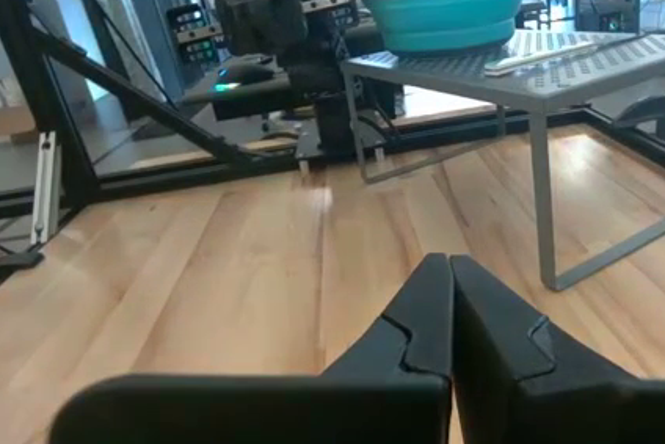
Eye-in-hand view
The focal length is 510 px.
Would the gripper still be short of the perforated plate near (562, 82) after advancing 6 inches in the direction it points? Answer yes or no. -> yes
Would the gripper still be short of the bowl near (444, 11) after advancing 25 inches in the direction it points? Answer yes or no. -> no
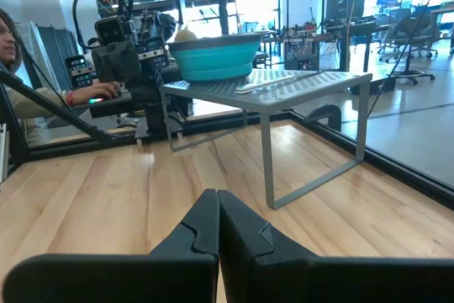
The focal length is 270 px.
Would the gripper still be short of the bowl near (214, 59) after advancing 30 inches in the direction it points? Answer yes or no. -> no
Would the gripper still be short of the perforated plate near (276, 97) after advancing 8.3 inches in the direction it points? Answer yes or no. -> yes
